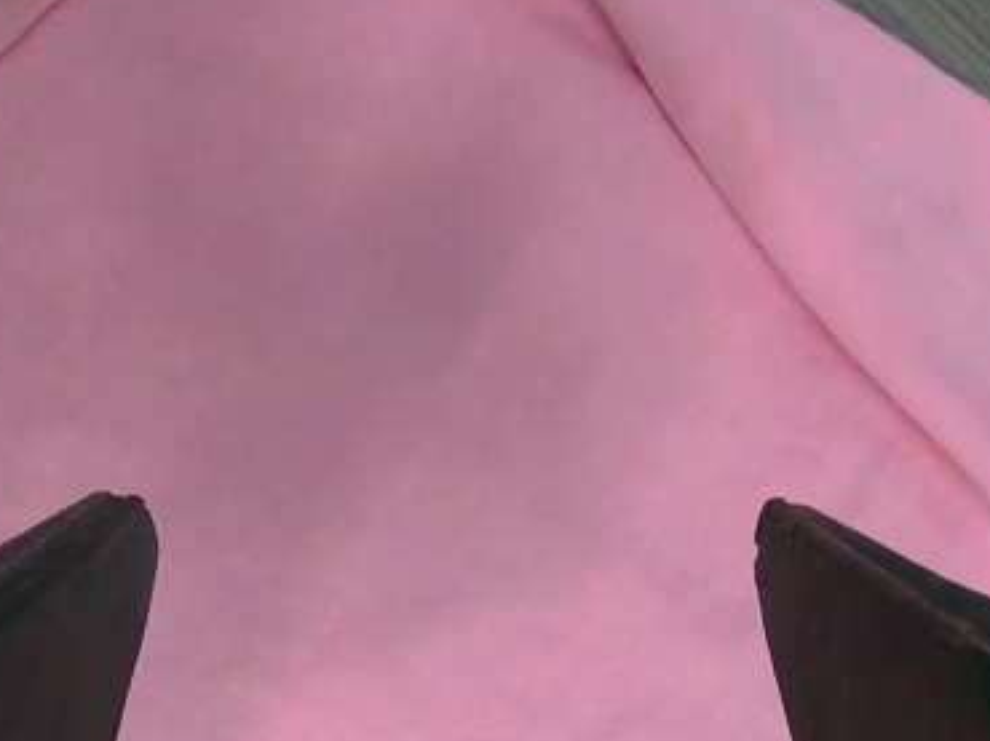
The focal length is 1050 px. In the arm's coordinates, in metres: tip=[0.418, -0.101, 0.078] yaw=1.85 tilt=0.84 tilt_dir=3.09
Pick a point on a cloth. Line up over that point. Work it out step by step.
Cloth: at (362, 177)
Where the gripper would land: (349, 471)
Error right in the picture: about 0.003 m
Error up in the picture: about 0.056 m
Picture right, in the arm's axes = (cos(yaw), sin(yaw)) = (cos(1.85), sin(1.85)) = (-0.276, 0.961)
Picture up, in the arm's axes = (-sin(yaw), cos(yaw)) = (-0.961, -0.276)
Move = error right * picture right + error up * picture up = 0.003 * (-0.276, 0.961) + 0.056 * (-0.961, -0.276) = (-0.055, -0.013) m
New position = tip + move = (0.418, -0.101) + (-0.055, -0.013) = (0.363, -0.114) m
Distance to move = sqrt((-0.055)^2 + (-0.013)^2) = 0.057 m
Already lined up (within 0.02 m)? 0.057 >= 0.02, so no
